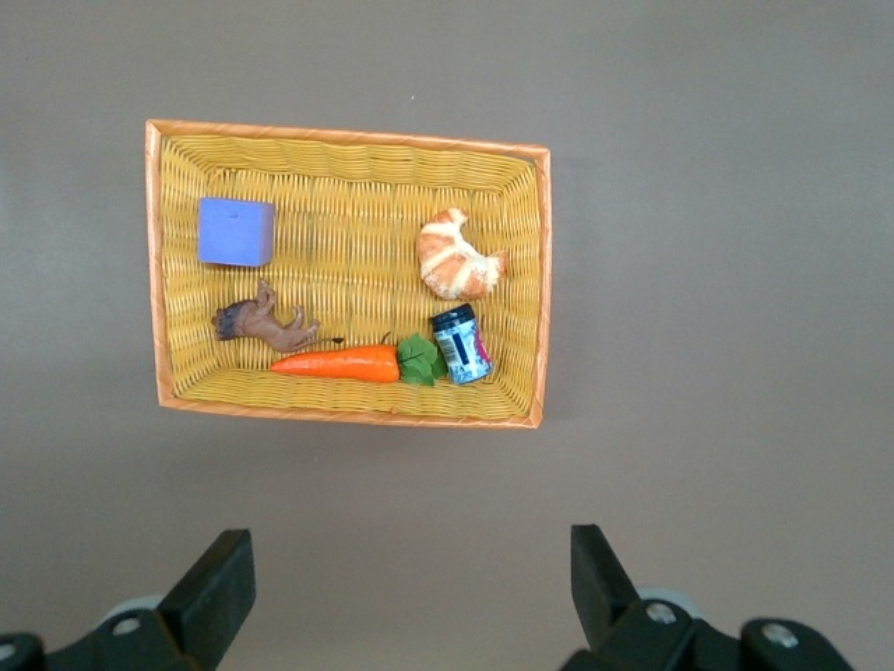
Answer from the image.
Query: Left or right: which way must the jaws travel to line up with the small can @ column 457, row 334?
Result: Right
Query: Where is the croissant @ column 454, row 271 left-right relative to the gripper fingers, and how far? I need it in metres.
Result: 0.019m right
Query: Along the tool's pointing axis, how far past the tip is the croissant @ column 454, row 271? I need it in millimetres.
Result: 405mm
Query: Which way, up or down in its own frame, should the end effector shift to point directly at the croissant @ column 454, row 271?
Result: Up
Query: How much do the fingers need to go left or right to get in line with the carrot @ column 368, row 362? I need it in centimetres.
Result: 7.2cm left
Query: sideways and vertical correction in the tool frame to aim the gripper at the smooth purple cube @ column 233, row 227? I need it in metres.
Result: 0.196m left; 0.125m up
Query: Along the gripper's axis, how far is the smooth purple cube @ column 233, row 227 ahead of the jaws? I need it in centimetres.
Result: 38.0cm
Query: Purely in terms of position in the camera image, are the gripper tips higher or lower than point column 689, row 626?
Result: Higher
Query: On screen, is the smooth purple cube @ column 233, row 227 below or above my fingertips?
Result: Above
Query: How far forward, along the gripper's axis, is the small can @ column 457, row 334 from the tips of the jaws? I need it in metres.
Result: 0.406m
